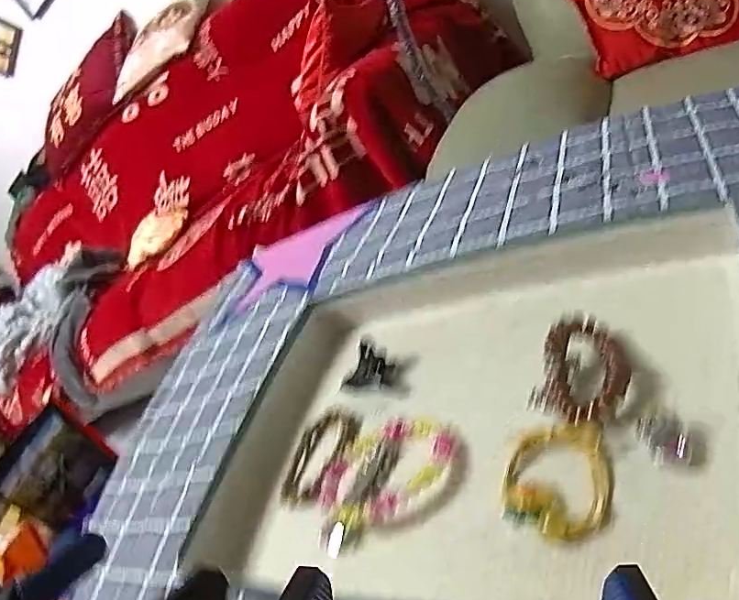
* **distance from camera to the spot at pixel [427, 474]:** 0.252 m.
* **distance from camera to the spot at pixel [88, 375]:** 1.758 m.
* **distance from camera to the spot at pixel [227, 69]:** 1.655 m.
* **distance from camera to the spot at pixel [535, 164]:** 0.460 m.
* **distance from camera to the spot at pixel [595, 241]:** 0.289 m.
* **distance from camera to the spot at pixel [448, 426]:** 0.278 m.
